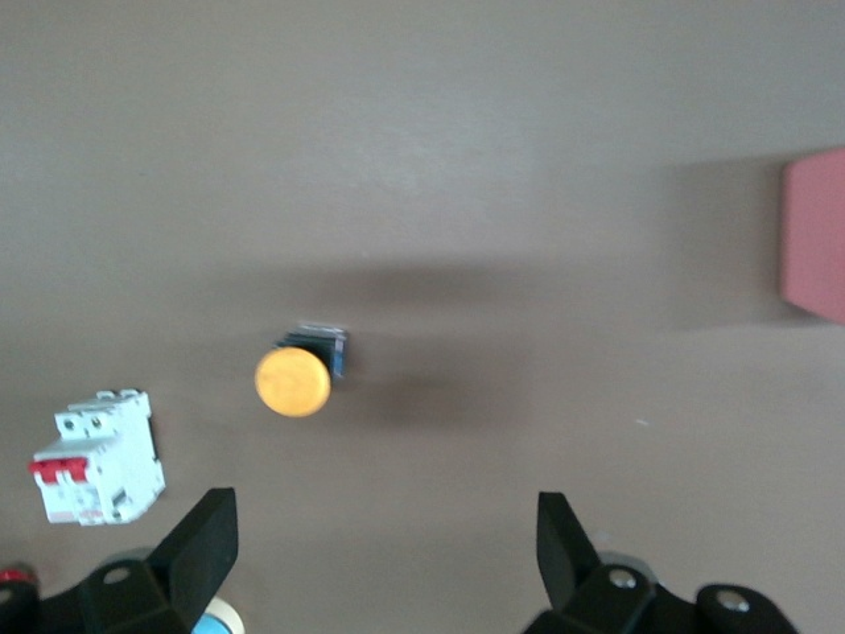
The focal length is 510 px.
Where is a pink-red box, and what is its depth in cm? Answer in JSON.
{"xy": [815, 237], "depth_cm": 30.7}
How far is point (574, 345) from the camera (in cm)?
35.5
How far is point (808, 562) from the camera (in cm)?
38.9
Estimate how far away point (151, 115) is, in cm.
32.3
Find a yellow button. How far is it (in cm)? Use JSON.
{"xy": [296, 377], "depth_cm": 27.8}
